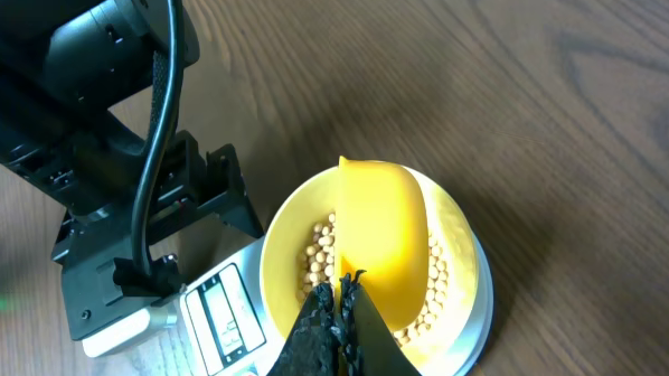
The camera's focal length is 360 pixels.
Q1. Find the depth of the spot at column 120, row 93. Measure in centimetres. Format: JSON
A1. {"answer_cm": 17.5}

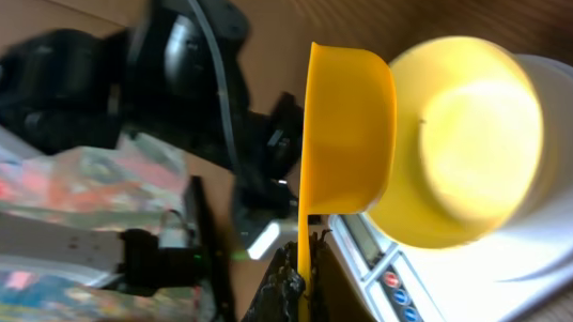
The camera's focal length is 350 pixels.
Q2. Find the depth of the spot at column 60, row 16. Measure in centimetres. Format: JSON
A2. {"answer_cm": 76.5}

